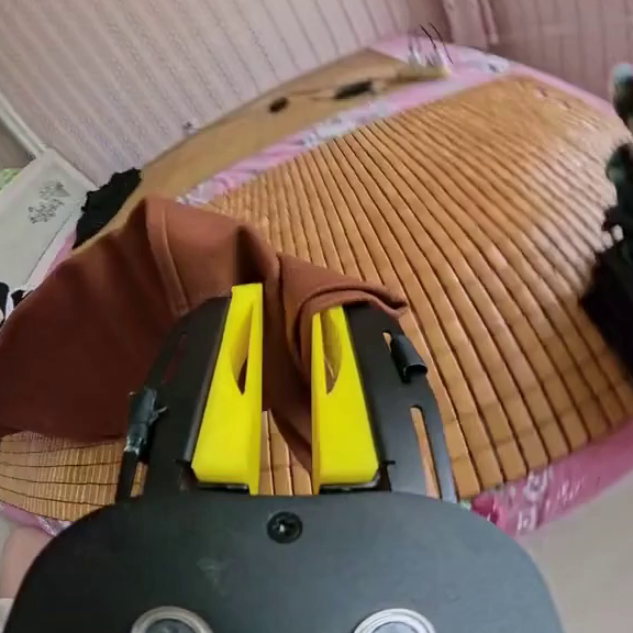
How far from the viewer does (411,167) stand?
599mm

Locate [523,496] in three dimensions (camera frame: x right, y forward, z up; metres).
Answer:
(0.220, 0.256, -0.191)

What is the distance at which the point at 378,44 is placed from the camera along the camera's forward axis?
1367mm

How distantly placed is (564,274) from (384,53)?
1.538m

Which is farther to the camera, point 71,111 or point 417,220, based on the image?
point 71,111

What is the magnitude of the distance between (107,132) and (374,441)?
7.852 ft

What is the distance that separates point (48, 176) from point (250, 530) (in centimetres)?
240.1

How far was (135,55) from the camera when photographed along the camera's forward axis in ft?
3.999

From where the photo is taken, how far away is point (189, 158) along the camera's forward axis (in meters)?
1.322

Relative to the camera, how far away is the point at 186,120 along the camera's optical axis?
1.638 metres

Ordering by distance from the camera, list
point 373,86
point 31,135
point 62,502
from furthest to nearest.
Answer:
point 31,135 > point 373,86 > point 62,502

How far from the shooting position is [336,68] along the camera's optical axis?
1.309 metres

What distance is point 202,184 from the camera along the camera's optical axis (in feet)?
3.396

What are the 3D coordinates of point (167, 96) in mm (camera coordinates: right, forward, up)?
(-919, 1480, 1375)

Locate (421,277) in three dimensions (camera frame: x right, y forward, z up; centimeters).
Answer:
(15.7, 44.4, 5.6)

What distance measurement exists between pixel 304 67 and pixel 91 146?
1.557 metres

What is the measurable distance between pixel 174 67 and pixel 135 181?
763mm

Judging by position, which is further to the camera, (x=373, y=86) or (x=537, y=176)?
(x=373, y=86)

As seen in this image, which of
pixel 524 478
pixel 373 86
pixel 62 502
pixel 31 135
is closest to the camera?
pixel 524 478

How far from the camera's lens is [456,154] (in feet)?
1.864

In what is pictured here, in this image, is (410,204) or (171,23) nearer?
(410,204)

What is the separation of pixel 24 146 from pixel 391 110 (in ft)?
7.933

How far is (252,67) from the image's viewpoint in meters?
1.468
